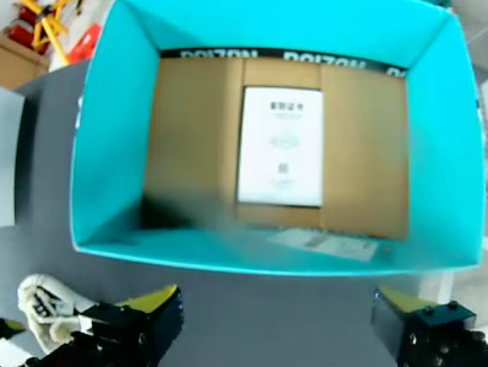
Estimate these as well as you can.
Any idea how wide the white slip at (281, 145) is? 11.2 centimeters
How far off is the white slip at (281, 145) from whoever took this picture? 34.8 centimeters
